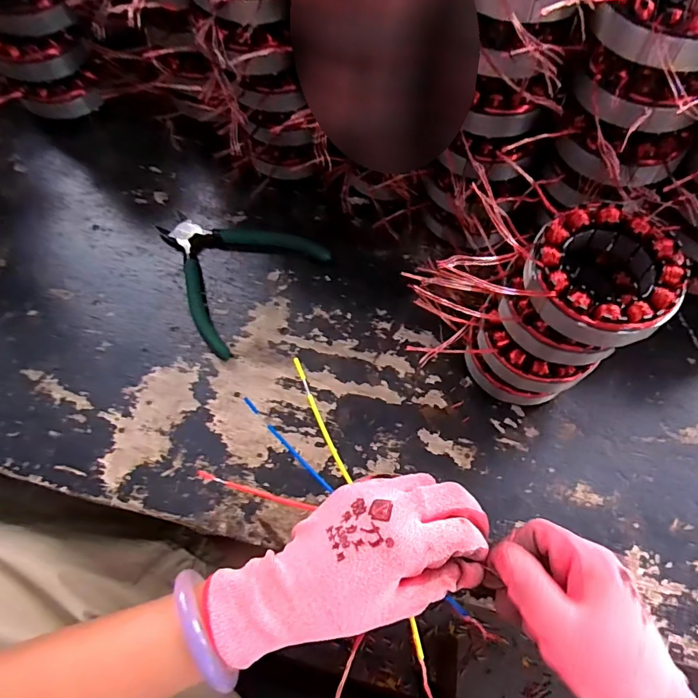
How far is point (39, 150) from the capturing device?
1.620 feet

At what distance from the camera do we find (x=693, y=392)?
13.51 inches

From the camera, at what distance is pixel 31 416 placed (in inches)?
14.47

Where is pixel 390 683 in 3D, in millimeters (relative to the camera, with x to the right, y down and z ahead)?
(73, 580, 715)

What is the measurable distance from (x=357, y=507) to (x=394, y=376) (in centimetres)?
13.9

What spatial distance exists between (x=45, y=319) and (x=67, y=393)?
2.87 inches

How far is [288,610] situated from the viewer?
0.747ft

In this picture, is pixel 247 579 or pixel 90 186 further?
pixel 90 186

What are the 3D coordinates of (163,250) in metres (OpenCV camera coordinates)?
(-0.161, -0.082, 0.434)

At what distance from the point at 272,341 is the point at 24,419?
19.3 cm

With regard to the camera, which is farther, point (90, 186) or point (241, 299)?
point (90, 186)

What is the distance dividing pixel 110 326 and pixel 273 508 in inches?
8.21

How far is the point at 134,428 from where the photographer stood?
361 mm

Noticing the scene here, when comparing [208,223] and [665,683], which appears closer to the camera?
[665,683]

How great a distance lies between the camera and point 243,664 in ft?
0.745

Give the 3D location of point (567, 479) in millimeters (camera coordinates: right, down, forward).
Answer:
(167, 100, 318)

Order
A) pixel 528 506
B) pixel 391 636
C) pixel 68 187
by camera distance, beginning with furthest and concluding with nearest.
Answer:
pixel 391 636, pixel 68 187, pixel 528 506

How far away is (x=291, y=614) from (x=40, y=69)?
19.64 inches

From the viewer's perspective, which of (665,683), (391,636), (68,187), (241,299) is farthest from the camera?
(391,636)

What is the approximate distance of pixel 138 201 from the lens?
1.495 ft

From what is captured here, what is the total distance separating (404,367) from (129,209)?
0.960 feet

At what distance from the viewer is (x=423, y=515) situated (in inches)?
9.50

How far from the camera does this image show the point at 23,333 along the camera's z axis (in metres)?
0.404
